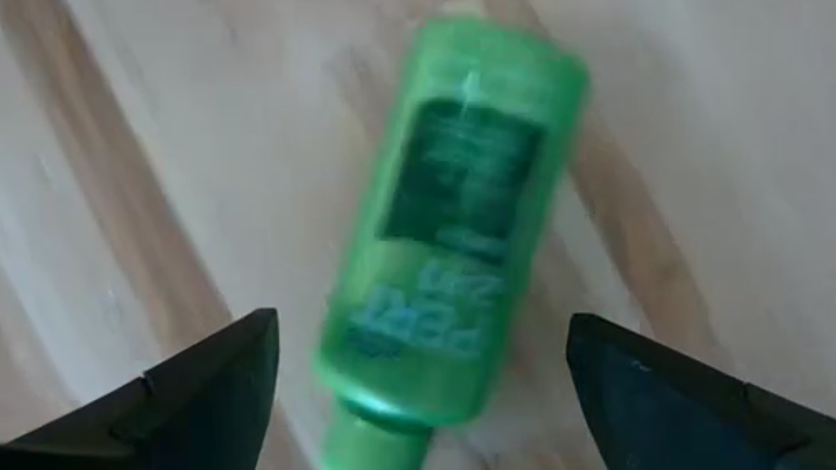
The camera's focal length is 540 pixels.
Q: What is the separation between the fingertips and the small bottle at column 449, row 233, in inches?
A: 1.0 inches
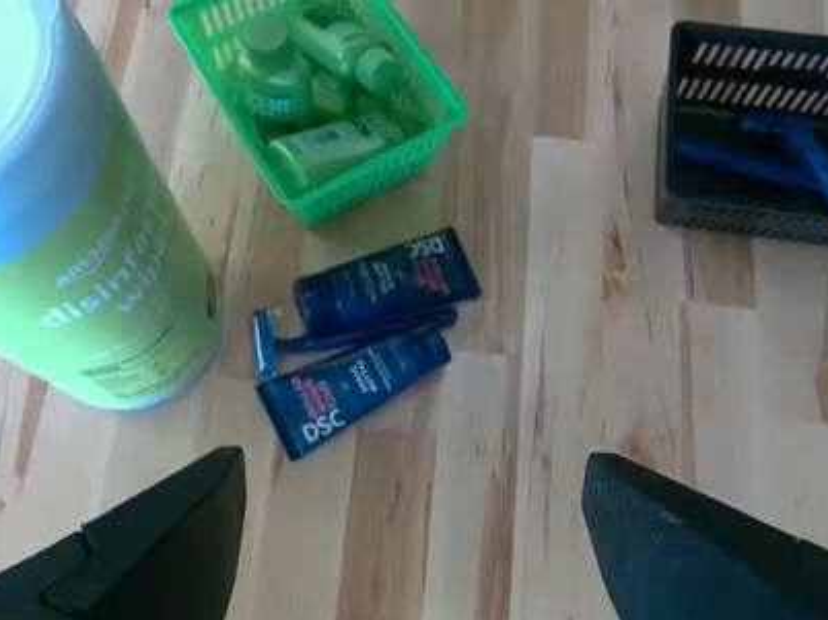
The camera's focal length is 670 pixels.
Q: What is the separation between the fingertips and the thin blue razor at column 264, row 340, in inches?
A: 10.7 inches
